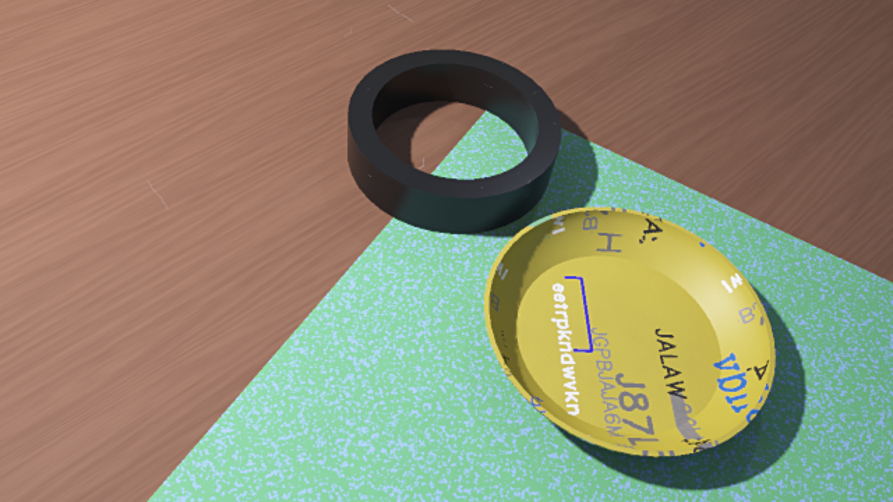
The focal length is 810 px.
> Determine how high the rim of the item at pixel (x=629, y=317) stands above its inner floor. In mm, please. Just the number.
15
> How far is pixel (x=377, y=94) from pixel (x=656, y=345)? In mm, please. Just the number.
166
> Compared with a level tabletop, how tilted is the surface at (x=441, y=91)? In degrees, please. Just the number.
90
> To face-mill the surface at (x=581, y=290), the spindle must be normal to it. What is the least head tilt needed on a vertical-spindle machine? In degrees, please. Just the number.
0
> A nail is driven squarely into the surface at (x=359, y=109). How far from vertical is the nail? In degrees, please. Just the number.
0
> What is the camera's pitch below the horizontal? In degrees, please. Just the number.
51
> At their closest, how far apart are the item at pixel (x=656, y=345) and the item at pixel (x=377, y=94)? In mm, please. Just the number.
15
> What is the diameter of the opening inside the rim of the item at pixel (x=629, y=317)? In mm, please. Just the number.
111
